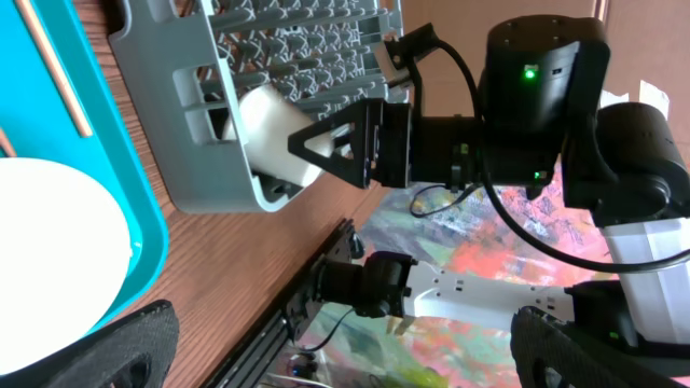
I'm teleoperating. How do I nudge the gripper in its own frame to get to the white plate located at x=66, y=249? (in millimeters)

190 left; 64 down; 124 forward

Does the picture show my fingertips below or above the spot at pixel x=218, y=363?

above

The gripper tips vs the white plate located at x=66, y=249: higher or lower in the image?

lower

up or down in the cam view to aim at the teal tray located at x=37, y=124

up

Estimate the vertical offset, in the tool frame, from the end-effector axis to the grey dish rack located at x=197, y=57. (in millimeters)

50 up

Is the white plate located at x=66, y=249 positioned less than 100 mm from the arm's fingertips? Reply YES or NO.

NO

